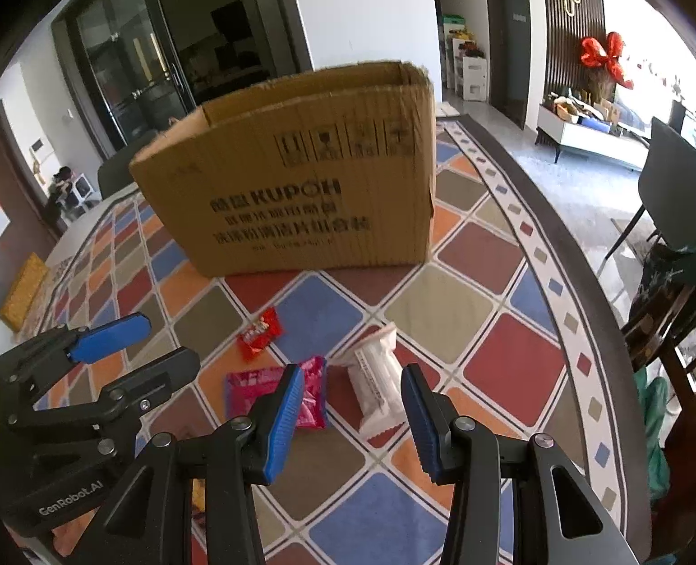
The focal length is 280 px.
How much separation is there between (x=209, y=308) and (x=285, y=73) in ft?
4.811

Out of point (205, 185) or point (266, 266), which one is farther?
point (266, 266)

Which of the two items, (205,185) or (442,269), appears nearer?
(205,185)

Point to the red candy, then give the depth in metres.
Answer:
[260,332], 0.203 metres

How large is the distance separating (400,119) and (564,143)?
224.5 centimetres

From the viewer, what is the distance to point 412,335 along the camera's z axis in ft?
0.645

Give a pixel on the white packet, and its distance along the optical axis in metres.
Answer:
(375,386), 0.153 metres

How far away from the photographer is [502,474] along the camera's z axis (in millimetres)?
60

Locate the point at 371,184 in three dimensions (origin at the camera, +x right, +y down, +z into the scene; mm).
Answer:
(15, -63, 170)

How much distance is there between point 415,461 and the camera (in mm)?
142

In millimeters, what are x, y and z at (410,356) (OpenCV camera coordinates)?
(44, 51, 187)

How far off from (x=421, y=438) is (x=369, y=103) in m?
0.155

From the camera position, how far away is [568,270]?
0.662 ft

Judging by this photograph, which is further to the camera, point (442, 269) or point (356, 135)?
point (442, 269)

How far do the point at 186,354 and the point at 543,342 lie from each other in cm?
23.2

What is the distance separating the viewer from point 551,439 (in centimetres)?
5.8

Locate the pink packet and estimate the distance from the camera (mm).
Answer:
(257, 386), 174 mm

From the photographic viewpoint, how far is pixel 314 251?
0.744ft

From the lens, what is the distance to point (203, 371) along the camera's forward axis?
0.205 metres

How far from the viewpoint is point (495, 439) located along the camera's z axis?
63 millimetres
